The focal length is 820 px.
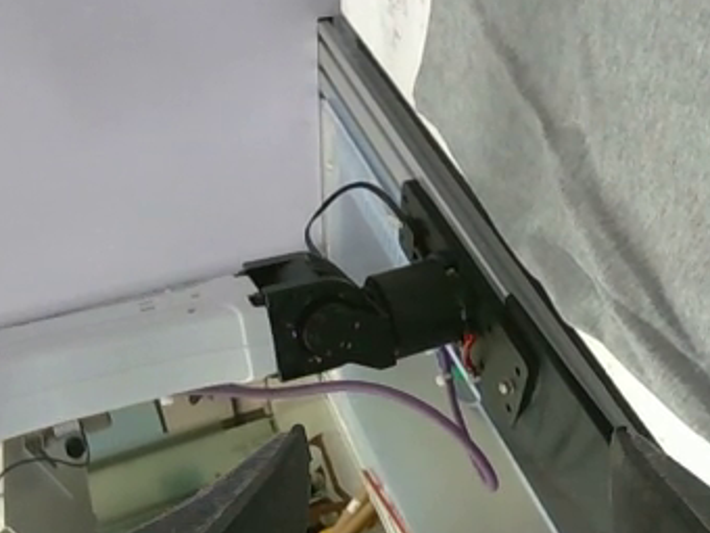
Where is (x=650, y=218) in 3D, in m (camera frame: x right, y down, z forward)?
(0.136, -0.022, 0.365)

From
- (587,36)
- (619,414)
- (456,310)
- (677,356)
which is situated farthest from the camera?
(456,310)

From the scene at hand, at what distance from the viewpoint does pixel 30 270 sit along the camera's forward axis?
848mm

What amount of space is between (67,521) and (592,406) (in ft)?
2.254

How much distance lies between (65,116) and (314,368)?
1.211ft

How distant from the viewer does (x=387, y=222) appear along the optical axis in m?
0.720

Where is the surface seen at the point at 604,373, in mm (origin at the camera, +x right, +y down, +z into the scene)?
(143, 61, 452)

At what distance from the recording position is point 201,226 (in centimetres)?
88.6

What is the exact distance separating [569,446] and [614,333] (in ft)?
0.434

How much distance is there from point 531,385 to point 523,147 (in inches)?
6.10

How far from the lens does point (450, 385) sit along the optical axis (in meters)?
0.655

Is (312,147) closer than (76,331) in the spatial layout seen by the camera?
No

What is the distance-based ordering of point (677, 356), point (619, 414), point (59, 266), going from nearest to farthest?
point (677, 356) < point (619, 414) < point (59, 266)

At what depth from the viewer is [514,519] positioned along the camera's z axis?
1.982 feet

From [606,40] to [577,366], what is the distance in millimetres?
198

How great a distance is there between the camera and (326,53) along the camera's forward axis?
2.514 feet

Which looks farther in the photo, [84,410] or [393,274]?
[393,274]

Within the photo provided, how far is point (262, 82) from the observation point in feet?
2.622

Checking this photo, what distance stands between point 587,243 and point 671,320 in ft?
0.208

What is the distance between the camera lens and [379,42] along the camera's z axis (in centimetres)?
64.3

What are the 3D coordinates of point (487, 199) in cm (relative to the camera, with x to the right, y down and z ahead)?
(8.5, -4.2, 52.2)

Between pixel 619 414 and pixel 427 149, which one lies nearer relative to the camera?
pixel 619 414

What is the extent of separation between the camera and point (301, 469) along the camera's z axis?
5.50 inches
